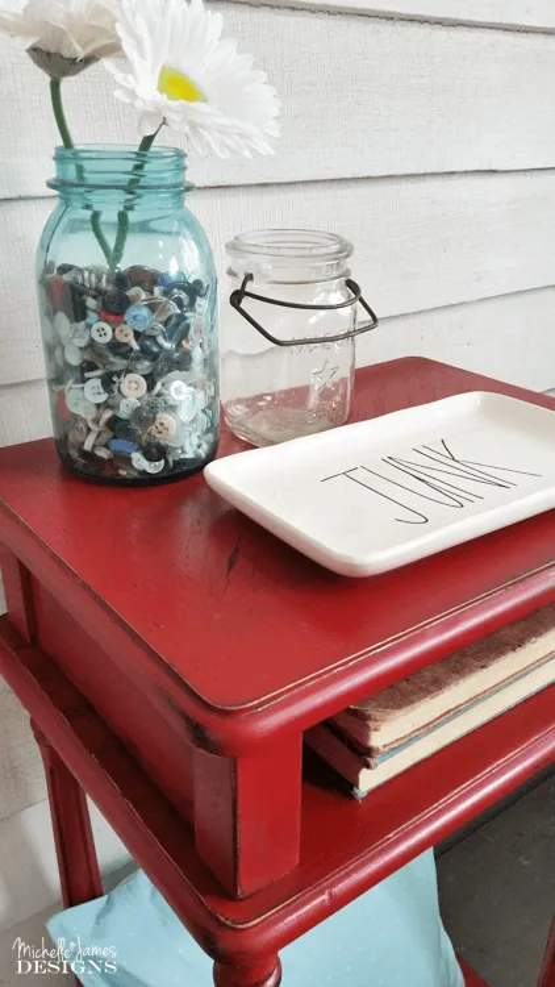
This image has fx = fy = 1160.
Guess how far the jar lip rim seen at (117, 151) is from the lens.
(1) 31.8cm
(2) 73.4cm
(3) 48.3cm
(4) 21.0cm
2
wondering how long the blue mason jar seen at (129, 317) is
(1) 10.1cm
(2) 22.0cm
2
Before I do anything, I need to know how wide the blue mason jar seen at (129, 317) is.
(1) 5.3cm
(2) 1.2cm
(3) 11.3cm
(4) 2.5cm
3
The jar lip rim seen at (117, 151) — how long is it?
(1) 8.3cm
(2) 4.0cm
1
